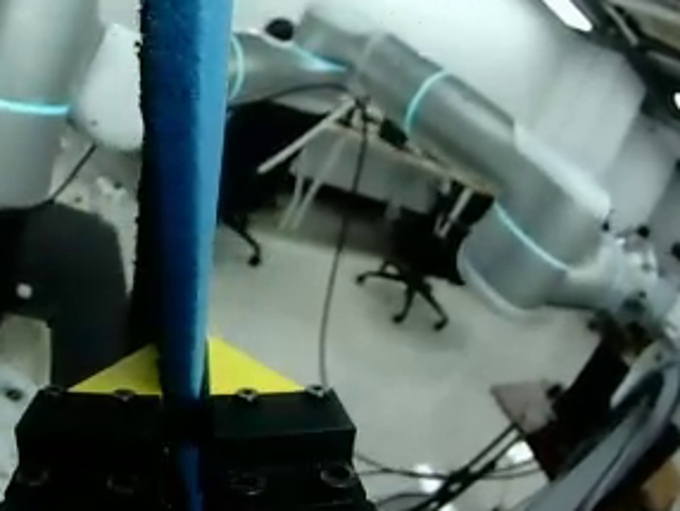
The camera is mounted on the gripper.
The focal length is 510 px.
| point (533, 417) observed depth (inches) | 49.7 |
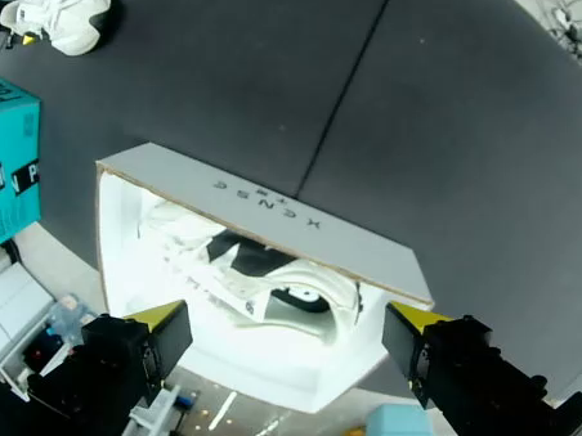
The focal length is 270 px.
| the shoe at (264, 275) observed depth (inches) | 10.4 |
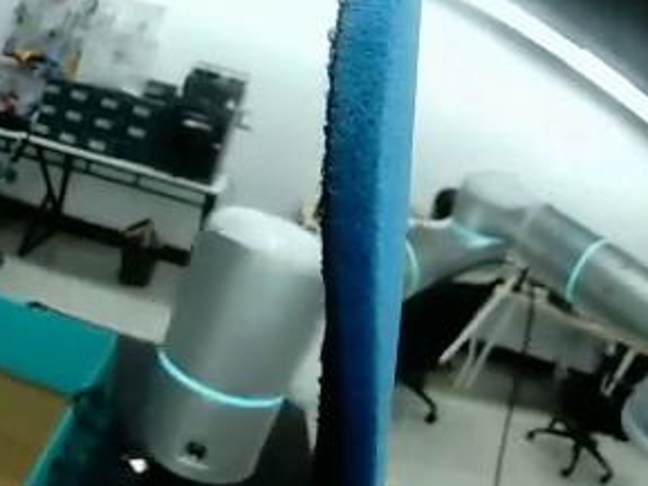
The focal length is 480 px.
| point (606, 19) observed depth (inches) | 106.3 |
